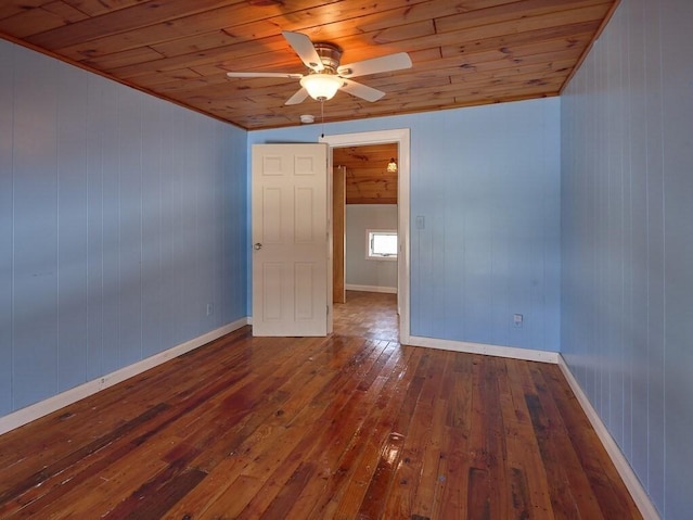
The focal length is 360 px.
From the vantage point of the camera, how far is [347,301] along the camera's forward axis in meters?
5.94

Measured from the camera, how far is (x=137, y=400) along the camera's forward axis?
247 centimetres

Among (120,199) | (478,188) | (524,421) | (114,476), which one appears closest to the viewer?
(114,476)

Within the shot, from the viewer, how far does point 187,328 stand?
3.42 m

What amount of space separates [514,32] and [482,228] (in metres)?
1.64

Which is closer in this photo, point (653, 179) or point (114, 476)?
point (653, 179)

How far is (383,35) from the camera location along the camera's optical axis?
206cm

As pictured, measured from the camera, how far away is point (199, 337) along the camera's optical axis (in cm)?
356

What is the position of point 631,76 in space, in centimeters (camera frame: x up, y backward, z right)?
(81, -159, 126)

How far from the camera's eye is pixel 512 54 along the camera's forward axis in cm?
232

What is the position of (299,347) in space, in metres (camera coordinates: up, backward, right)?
(-0.86, -3.53, -0.46)

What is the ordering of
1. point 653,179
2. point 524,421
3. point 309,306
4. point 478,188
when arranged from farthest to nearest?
point 309,306 > point 478,188 > point 524,421 > point 653,179

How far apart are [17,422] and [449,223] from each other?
3445 mm

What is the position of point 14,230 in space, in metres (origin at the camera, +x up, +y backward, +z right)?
(0.17, -2.09, -1.92)

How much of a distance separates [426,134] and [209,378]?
2.90 m

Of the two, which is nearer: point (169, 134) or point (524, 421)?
point (524, 421)

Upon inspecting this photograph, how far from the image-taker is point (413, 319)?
11.8 feet

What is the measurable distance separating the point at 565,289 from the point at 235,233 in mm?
3283

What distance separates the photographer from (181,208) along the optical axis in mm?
3291

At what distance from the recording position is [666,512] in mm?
1292

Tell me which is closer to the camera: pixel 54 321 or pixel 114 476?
pixel 114 476

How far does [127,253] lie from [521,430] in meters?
3.00

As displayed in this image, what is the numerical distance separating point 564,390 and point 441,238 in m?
1.57
